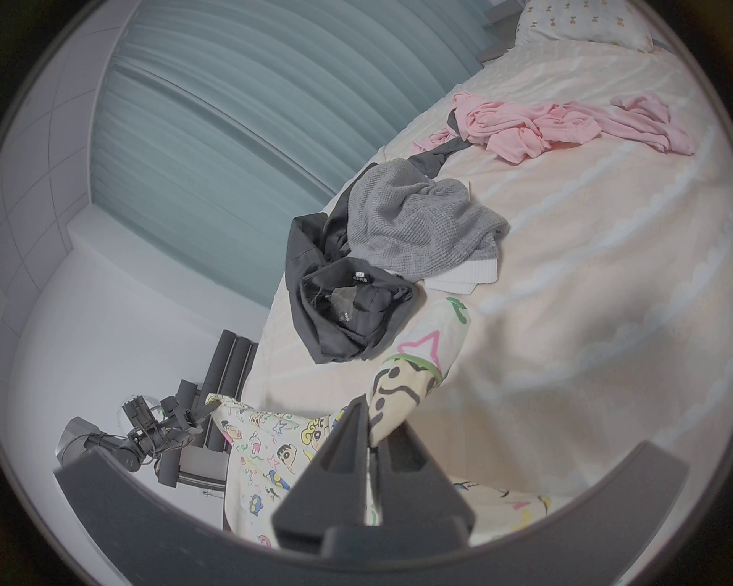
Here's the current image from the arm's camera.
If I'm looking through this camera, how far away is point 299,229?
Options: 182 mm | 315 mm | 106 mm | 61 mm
315 mm
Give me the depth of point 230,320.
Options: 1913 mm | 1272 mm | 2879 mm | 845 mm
1913 mm
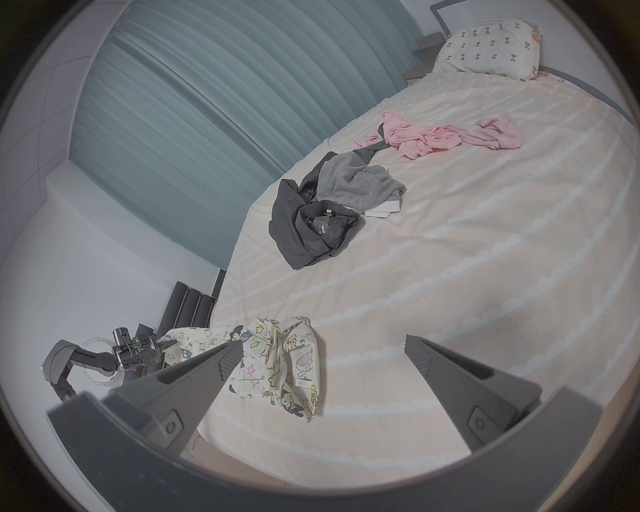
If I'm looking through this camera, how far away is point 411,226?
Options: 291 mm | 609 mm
291 mm
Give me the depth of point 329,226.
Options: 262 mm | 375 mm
375 mm
